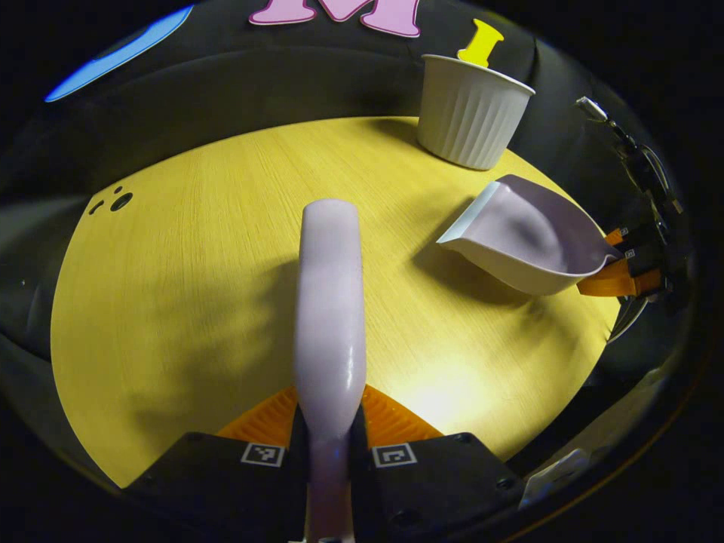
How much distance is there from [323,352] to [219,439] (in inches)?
2.61

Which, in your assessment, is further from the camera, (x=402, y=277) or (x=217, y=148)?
(x=217, y=148)

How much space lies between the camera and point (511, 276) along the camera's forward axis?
19.6cm

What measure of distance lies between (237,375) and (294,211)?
0.705 ft

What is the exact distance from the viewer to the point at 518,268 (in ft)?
0.611

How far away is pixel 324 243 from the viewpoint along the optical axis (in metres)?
0.134

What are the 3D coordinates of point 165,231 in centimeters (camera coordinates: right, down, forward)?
(-25.4, -6.2, 23.6)

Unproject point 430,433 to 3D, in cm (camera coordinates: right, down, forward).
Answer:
(3.4, 8.1, 8.3)

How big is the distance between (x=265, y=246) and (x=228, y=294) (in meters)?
0.071

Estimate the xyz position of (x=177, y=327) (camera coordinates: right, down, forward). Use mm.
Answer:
(-176, 63, 178)

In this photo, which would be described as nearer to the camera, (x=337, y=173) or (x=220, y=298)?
(x=220, y=298)

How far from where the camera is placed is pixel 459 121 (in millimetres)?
309

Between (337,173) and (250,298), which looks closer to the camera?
(250,298)

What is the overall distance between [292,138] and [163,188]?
10.35 inches

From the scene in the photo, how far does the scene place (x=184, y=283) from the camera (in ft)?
0.669

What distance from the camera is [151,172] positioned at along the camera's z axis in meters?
0.306

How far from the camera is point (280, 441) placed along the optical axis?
0.075m

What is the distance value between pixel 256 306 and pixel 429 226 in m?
0.223

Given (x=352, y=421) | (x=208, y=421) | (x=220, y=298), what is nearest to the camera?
(x=352, y=421)

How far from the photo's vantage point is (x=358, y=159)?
35.7 cm

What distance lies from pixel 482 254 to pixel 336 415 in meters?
0.186

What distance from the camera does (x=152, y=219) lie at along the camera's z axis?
0.799 ft

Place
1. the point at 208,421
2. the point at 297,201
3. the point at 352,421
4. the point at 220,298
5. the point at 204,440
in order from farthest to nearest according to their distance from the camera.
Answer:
the point at 297,201
the point at 220,298
the point at 208,421
the point at 352,421
the point at 204,440
